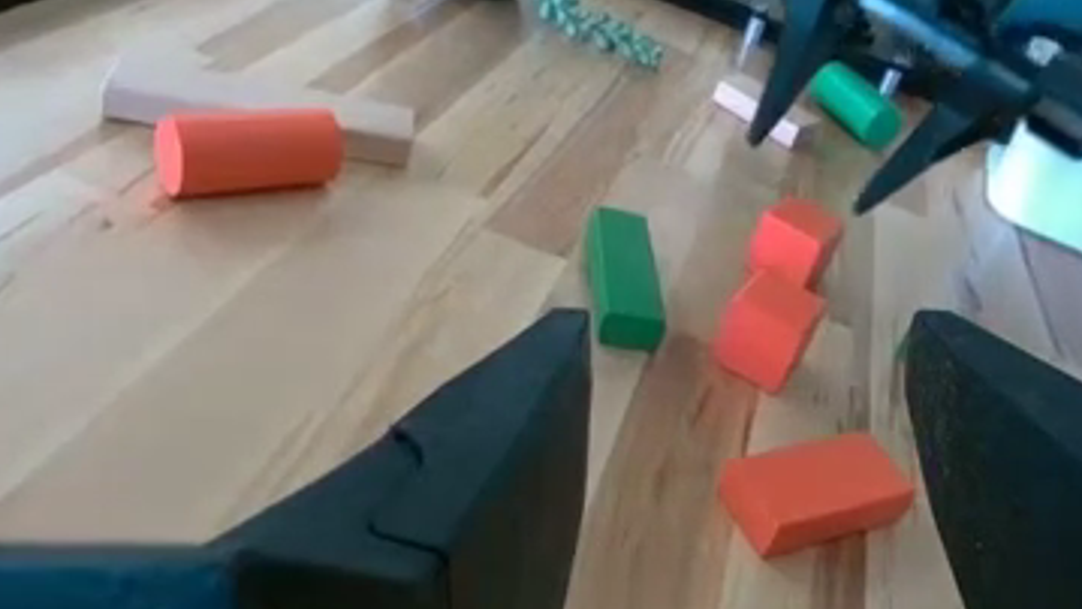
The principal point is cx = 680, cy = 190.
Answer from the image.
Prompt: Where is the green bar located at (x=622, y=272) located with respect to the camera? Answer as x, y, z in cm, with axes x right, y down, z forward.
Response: [-2.2, 3.3, 38.5]

